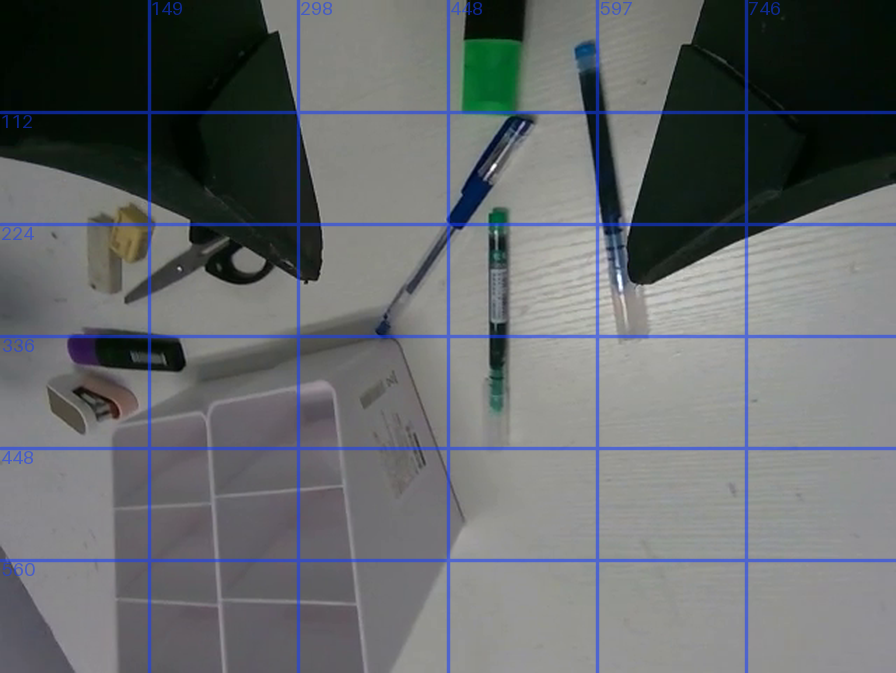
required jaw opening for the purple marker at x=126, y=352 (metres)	0.03
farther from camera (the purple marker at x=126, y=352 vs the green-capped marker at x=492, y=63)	purple marker
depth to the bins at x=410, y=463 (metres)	0.32
